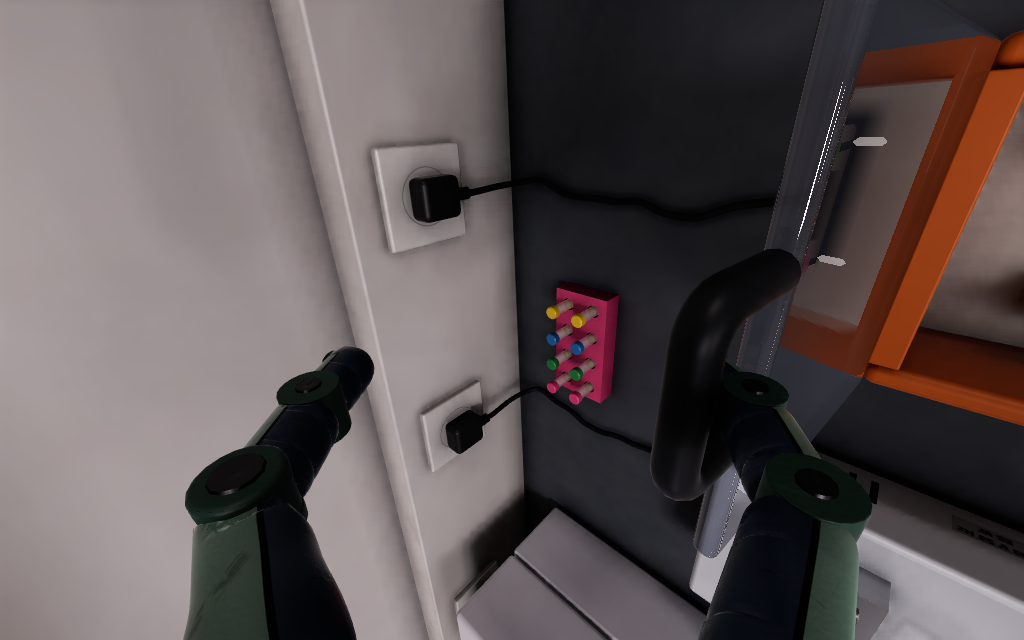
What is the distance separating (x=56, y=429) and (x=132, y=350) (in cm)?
6.4

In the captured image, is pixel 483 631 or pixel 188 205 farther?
pixel 483 631

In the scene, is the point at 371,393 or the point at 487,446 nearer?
the point at 371,393

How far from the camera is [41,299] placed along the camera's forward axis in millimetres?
241

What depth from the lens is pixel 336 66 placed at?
0.907 ft

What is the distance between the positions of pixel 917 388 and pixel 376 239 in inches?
14.03

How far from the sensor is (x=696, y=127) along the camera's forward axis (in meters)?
0.29

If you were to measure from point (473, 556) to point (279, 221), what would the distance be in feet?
1.70

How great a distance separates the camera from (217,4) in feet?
0.86

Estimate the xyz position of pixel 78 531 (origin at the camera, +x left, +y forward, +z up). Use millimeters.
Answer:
(313, 284, -152)

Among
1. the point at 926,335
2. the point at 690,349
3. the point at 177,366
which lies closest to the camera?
the point at 690,349

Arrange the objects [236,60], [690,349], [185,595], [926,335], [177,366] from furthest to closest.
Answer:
1. [185,595]
2. [177,366]
3. [236,60]
4. [926,335]
5. [690,349]

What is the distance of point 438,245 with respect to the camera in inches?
15.04

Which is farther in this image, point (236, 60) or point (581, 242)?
point (581, 242)

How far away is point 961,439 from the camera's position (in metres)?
0.25

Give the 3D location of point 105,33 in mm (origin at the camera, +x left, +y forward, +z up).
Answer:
(238, 231, 168)

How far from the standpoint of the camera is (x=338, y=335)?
38.8 cm

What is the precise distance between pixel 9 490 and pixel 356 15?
389 millimetres

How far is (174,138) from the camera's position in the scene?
0.867ft

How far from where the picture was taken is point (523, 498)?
64.3cm

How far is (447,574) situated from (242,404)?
0.38 metres

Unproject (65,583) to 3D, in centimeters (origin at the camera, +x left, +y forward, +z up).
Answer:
(32.5, 28.7, -19.2)

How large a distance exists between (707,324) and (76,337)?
0.37 meters
